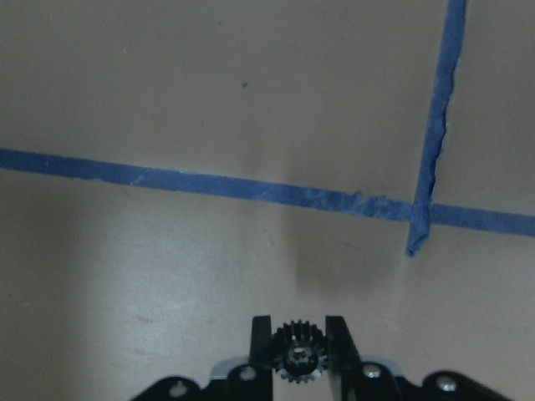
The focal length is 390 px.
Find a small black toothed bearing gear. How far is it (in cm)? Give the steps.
Position in the image: (299, 361)
Edges: (297, 323), (302, 381)
Apparent span = sqrt((302 - 297)^2 + (381 - 323)^2) = 58 px
Real span ≈ 2.2 cm
Depth = focal length * real span / apparent span = 390 * 2.2 / 58 = 14.8 cm
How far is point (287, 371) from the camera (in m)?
0.151
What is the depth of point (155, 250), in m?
0.197
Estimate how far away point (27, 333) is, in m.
0.204
